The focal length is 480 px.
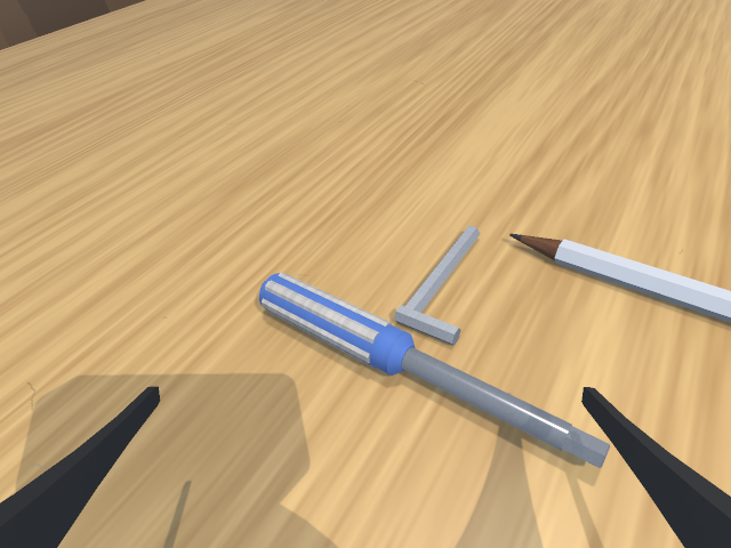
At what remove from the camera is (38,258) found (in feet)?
0.770

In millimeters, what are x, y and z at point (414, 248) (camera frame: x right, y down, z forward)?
(21, -11, 206)

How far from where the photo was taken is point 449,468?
13.3 cm

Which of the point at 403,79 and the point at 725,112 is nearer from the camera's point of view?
the point at 725,112

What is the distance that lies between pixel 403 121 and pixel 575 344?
19.0 cm

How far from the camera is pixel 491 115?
29.1 centimetres

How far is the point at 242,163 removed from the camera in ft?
0.929

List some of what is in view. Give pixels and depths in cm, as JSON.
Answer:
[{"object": "hex key", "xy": [431, 288], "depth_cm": 17.9}, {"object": "screwdriver", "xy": [401, 355], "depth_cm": 14.9}, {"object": "pencil", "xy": [635, 275], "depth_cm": 16.8}]

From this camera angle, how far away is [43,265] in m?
0.230

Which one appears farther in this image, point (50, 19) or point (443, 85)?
point (50, 19)

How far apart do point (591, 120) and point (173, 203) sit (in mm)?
238

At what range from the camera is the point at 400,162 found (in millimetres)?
262

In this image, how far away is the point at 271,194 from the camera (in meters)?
0.253

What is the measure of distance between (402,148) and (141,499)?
21.1 centimetres

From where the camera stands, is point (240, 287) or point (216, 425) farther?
point (240, 287)

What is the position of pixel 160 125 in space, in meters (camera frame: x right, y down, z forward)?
(-0.147, -0.107, 0.343)

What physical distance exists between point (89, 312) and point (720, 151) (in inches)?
11.85

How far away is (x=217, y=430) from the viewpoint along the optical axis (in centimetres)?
15.1
